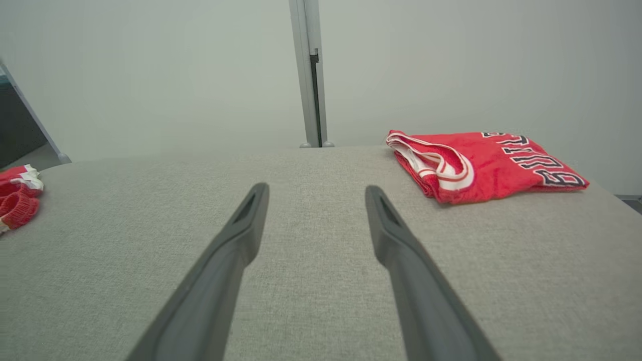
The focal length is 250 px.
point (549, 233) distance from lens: 9.5 inches
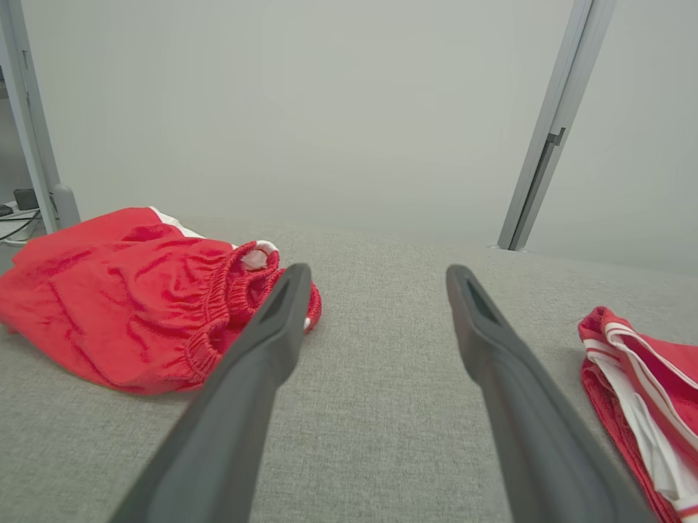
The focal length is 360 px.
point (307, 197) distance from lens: 30.1 inches
